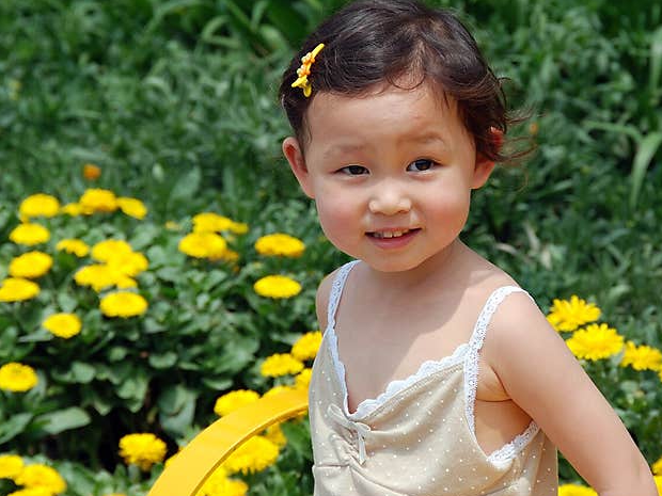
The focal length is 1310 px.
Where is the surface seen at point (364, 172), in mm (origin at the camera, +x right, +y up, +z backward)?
(43, 96, -1656)

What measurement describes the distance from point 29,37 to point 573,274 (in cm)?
224

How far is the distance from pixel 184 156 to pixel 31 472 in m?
1.26

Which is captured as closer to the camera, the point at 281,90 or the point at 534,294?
the point at 281,90

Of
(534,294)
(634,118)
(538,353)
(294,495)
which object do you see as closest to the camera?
(538,353)

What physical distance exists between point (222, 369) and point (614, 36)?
1659 mm

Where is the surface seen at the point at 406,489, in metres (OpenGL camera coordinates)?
(0.10, -0.32, -1.74)

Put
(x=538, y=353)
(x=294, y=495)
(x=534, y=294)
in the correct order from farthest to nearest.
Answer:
(x=534, y=294) > (x=294, y=495) > (x=538, y=353)

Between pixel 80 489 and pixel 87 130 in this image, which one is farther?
pixel 87 130

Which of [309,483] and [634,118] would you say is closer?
[309,483]

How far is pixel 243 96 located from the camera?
11.9 ft

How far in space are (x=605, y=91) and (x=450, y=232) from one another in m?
1.98

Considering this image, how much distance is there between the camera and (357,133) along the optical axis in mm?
1621

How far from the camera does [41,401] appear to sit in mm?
2678

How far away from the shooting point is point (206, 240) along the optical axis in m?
2.90

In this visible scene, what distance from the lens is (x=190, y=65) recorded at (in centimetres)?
391

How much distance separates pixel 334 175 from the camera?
1665 mm

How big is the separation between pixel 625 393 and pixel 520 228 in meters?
0.94

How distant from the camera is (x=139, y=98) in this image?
387cm

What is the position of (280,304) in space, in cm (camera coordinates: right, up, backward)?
(-11, -12, -284)

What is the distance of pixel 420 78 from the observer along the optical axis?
63.7 inches

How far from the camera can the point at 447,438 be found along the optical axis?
5.61 ft

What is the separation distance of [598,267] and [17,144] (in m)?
1.70
